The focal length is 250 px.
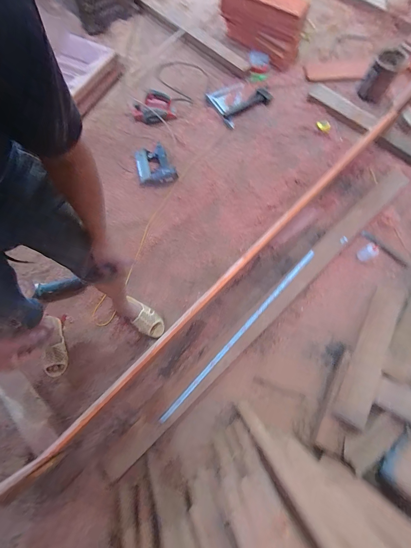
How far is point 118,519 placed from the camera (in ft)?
2.877

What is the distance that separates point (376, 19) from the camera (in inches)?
68.79

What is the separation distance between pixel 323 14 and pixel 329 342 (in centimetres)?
235.0

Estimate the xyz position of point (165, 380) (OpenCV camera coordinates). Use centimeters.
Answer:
(-17.1, 45.1, 106.3)

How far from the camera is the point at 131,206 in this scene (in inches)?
51.74

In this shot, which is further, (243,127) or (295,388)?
(243,127)

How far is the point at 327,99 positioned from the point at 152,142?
107.0 cm

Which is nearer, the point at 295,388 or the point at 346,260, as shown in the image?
the point at 295,388

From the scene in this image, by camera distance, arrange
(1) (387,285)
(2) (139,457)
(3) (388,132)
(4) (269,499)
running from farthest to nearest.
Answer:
(3) (388,132), (1) (387,285), (2) (139,457), (4) (269,499)

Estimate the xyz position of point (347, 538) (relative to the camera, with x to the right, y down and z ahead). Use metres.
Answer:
(0.369, 0.688, 0.654)

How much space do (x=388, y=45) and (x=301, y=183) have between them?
118.7 centimetres

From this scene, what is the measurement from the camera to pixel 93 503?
0.927 metres

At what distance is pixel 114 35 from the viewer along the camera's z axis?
1.732 metres

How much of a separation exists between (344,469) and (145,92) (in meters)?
2.004

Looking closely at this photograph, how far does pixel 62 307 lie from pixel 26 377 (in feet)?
1.007

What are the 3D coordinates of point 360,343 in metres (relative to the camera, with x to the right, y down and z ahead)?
(0.677, 0.304, 1.103)

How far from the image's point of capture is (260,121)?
1494 mm

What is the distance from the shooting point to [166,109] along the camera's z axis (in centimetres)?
142.7

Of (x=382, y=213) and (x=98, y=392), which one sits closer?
(x=98, y=392)

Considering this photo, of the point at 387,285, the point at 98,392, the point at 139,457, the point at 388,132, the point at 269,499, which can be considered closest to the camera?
the point at 269,499

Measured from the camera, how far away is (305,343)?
1.109 meters

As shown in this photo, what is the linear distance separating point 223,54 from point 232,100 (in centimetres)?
30.5

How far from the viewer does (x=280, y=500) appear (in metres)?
0.736
